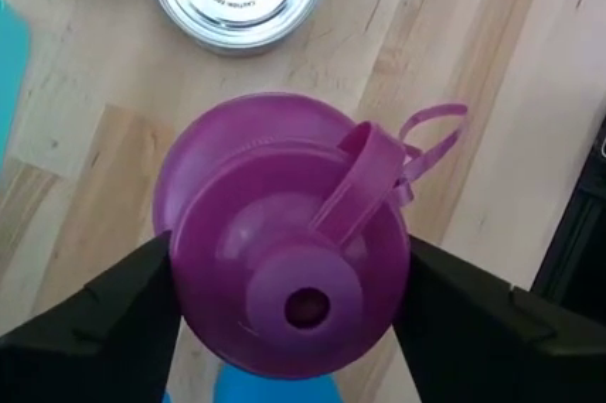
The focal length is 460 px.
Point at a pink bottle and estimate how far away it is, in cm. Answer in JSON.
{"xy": [282, 248], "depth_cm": 7.4}
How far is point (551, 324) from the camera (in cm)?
6.3
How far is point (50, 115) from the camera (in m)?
0.256
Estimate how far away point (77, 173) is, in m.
0.260
